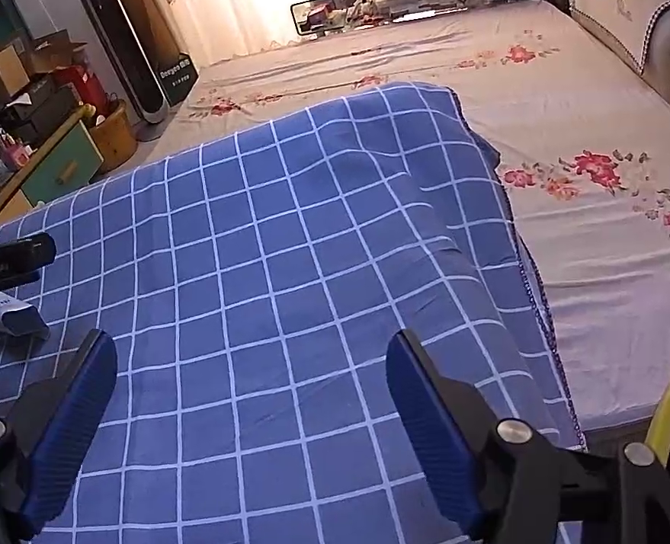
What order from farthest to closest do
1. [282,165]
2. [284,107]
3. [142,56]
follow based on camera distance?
[142,56] > [284,107] > [282,165]

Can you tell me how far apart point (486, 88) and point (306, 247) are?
1328mm

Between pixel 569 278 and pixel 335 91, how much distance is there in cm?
112.7

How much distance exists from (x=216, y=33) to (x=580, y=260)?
92.61 inches

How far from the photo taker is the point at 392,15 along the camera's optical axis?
80.19 inches

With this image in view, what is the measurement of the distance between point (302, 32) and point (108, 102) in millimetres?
1055

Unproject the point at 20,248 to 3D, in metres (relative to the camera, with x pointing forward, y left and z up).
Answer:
(0.180, 0.143, 0.008)

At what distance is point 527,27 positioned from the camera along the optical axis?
1625mm

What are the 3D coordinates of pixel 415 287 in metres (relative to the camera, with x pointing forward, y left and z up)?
(0.212, -0.037, -0.007)

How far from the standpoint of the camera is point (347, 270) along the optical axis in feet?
0.76

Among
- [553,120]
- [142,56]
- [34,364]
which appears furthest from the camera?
[142,56]

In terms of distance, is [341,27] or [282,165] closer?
[282,165]

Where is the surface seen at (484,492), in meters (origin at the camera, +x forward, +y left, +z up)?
(0.071, -0.027, -0.038)

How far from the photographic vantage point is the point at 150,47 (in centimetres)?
213.0

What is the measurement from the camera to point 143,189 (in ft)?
0.96

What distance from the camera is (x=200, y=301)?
0.24 meters

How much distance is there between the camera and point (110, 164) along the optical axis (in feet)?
6.44

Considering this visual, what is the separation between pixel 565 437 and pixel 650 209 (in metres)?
0.92

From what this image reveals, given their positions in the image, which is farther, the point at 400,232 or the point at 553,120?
the point at 553,120

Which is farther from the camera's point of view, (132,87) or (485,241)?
(132,87)

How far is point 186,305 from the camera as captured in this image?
0.783ft

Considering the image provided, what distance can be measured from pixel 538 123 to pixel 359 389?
3.920 feet

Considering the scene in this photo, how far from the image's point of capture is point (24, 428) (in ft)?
0.23
